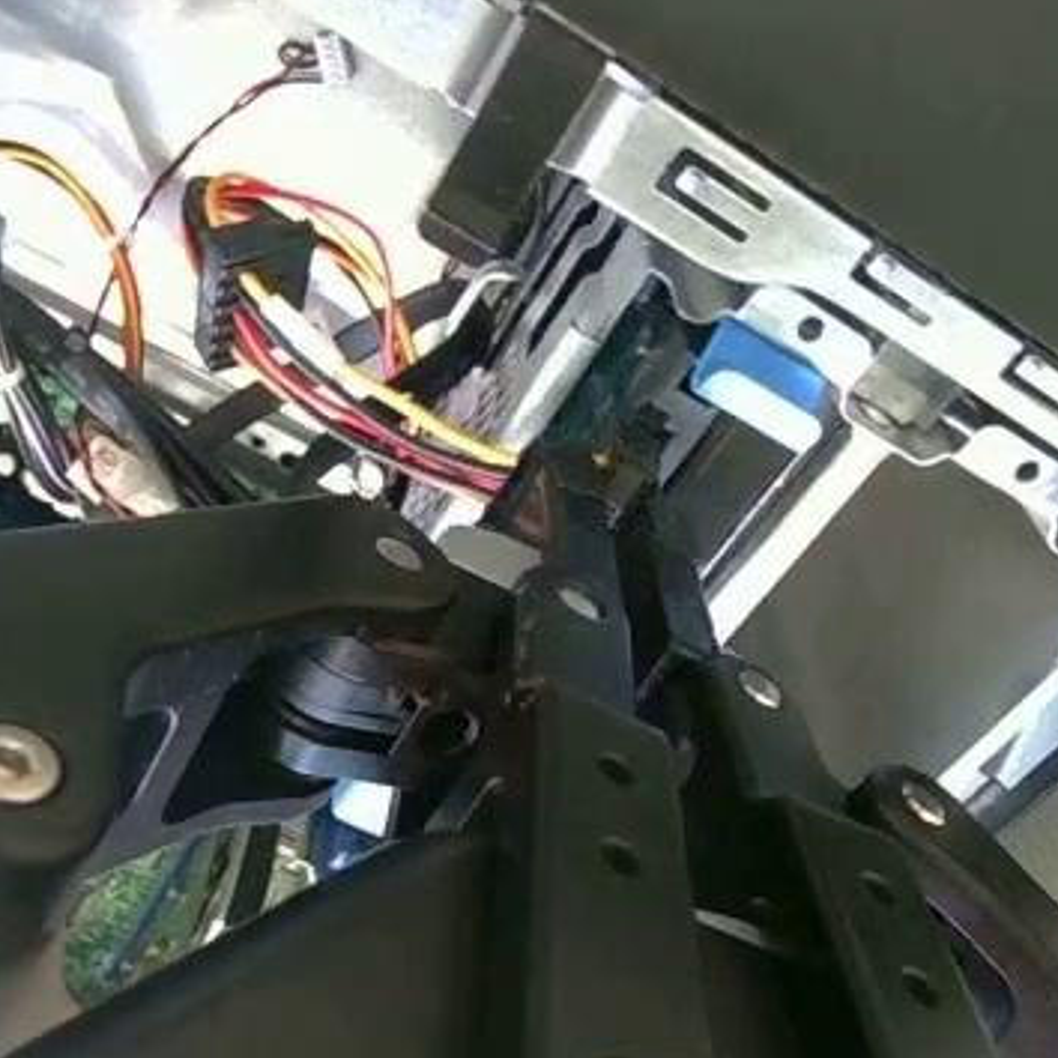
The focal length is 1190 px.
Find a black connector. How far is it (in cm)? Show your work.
Pixel: (270, 246)
Edges: (198, 276), (308, 265)
Apparent span = sqrt((308 - 198)^2 + (276 - 265)^2) = 111 px
Real span ≈ 1.5 cm
Distance from the camera = focal length * real span / apparent span = 1190 * 1.5 / 111 = 16.1 cm
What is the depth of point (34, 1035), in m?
0.067
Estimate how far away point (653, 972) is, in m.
0.073
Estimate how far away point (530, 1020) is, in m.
0.065
